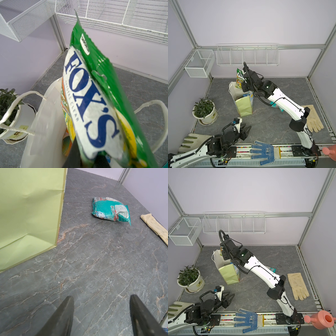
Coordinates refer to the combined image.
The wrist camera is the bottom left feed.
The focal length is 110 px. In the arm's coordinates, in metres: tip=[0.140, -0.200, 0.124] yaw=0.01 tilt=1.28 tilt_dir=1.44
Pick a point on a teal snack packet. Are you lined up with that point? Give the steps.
Teal snack packet: pixel (110, 211)
Spot straight below the gripper: (67, 326)
Offset right in the image ≈ 0.082 m
Offset up in the image ≈ 0.315 m
Image right, in the arm's axes = (cos(yaw), sin(yaw)) = (cos(0.01), sin(0.01)) = (1.000, 0.010)
Image up, in the arm's axes = (-sin(yaw), cos(yaw)) = (-0.010, 1.000)
Move = offset right × image right + offset up × image up = 0.082 × (1.000, 0.010) + 0.315 × (-0.010, 1.000) = (0.079, 0.316) m
Target = tip + move = (0.140, -0.200) + (0.079, 0.316) = (0.219, 0.116) m
Distance to move = √(0.079² + 0.316²) = 0.326 m
Lined up (within 0.02 m)? 0.326 ≥ 0.02, so no
